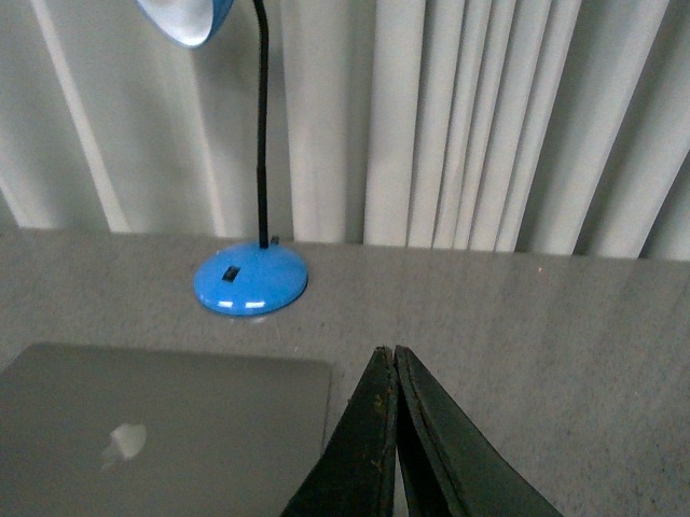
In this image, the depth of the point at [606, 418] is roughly 372 millimetres.
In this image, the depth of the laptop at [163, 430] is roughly 351 millimetres.
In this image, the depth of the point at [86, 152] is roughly 569 millimetres.
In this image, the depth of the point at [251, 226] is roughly 635 millimetres.
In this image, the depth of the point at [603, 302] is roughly 509 millimetres.
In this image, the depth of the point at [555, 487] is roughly 321 millimetres.
